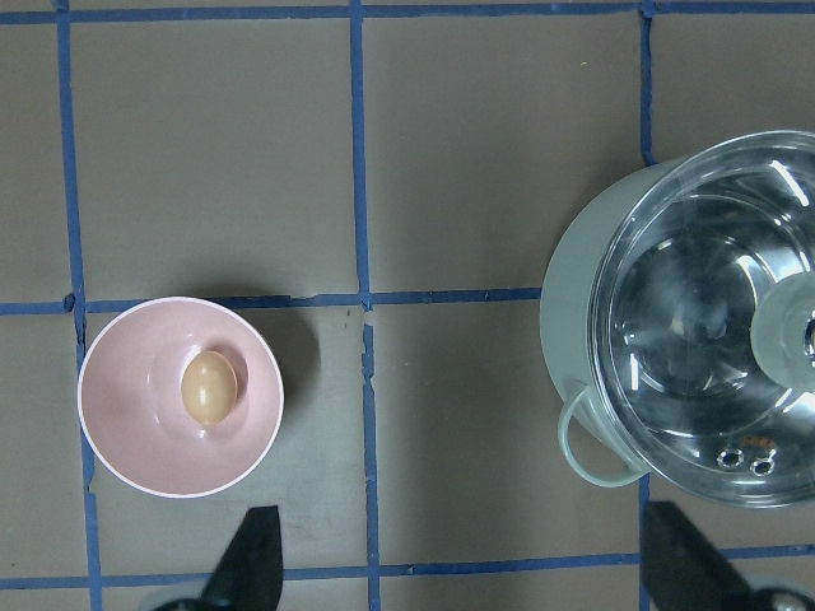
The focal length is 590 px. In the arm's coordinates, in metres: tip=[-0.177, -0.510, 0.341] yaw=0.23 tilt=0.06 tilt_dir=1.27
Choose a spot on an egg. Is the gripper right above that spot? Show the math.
Egg: at (208, 387)
Spot straight below the gripper: (413, 353)
Offset right in the picture ≈ -0.163 m
Offset up in the picture ≈ -0.018 m
Picture right, in the arm's axes = (cos(yaw), sin(yaw)) = (cos(0.23), sin(0.23)) = (0.974, 0.228)
Picture up, in the arm's axes = (-sin(yaw), cos(yaw)) = (-0.228, 0.974)
Move = offset right × picture right + offset up × picture up = -0.163 × (0.974, 0.228) + (-0.018) × (-0.228, 0.974) = (-0.155, -0.055) m
Goal = tip + move = (-0.177, -0.510) + (-0.155, -0.055) = (-0.332, -0.565) m
Length of the move = √((-0.155)² + (-0.055)²) = 0.164 m
Lined up (within 0.02 m)? 0.164 ≥ 0.02, so no
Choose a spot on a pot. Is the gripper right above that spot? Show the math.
Pot: at (573, 293)
Spot straight below the gripper: (413, 353)
Offset right in the picture ≈ 0.109 m
Offset up in the picture ≈ 0.053 m
Picture right, in the arm's axes = (cos(yaw), sin(yaw)) = (cos(0.23), sin(0.23)) = (0.974, 0.228)
Picture up, in the arm's axes = (-sin(yaw), cos(yaw)) = (-0.228, 0.974)
Move = offset right × picture right + offset up × picture up = 0.109 × (0.974, 0.228) + 0.053 × (-0.228, 0.974) = (0.094, 0.076) m
Goal = tip + move = (-0.177, -0.510) + (0.094, 0.076) = (-0.083, -0.434) m
Length of the move = √(0.094² + 0.076²) = 0.121 m
Lined up (within 0.02 m)? 0.121 ≥ 0.02, so no
